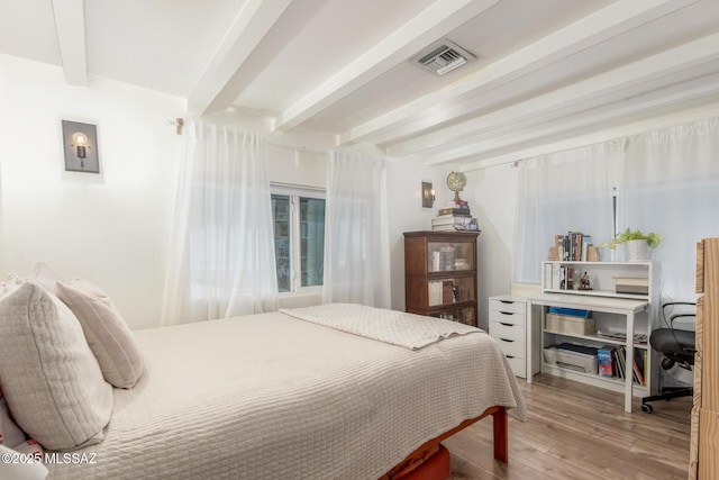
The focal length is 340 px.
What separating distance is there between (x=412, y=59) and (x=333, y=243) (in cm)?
177

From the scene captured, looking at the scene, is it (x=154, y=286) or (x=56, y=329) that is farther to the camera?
(x=154, y=286)

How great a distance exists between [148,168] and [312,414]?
2200 mm

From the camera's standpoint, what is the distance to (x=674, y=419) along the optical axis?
2385mm

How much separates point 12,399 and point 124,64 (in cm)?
212

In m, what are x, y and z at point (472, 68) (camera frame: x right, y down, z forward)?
(0.72, -1.10, 2.16)

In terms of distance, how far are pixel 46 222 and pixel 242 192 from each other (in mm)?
1220

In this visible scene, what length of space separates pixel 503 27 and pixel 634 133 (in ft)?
6.96

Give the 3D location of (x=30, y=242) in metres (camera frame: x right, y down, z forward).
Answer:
(-2.01, 0.01, 2.07)

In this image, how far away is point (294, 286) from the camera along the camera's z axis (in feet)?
10.6

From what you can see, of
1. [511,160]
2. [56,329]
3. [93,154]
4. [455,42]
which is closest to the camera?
[56,329]

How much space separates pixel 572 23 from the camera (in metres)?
1.71

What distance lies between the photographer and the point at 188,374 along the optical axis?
1353mm

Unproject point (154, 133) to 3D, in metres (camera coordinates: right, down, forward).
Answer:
(-1.50, -0.78, 2.48)

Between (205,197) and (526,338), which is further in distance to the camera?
(526,338)

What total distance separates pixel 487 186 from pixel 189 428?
406cm

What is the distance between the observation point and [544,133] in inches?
121

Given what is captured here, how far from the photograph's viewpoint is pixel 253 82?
240 centimetres

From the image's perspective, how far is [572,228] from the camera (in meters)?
3.40

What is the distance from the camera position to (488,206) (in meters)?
4.23

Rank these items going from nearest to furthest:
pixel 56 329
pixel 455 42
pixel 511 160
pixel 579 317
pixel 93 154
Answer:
pixel 56 329 < pixel 455 42 < pixel 93 154 < pixel 579 317 < pixel 511 160

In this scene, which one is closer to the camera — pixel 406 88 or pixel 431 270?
pixel 406 88

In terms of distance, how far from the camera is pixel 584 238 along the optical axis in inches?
128
